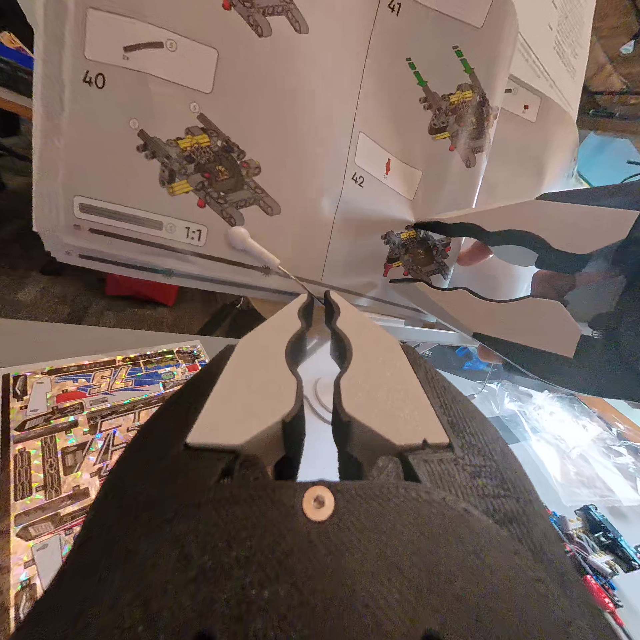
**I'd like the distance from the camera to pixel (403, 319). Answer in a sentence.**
Its depth is about 19.2 cm.

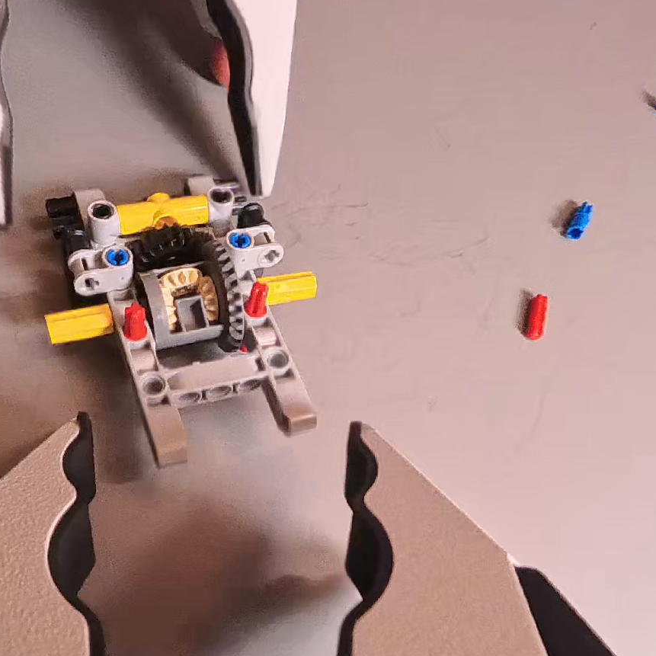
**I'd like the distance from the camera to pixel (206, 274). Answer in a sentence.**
Its depth is about 16.4 cm.

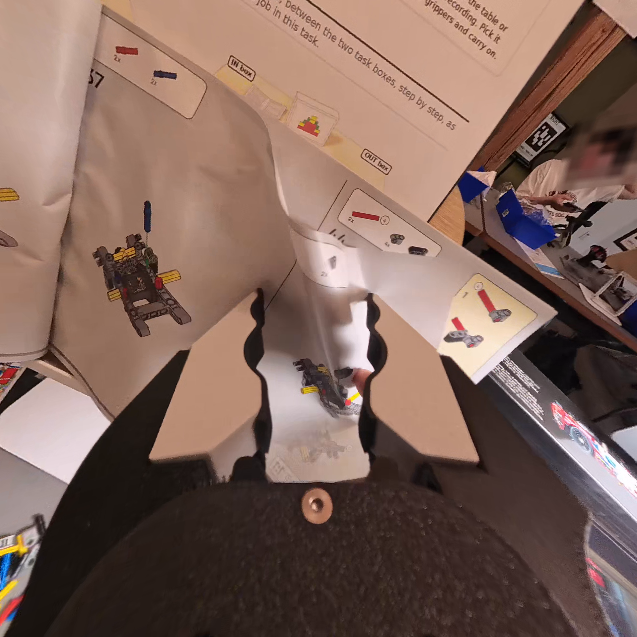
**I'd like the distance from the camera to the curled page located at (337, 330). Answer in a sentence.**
Its depth is about 13.7 cm.

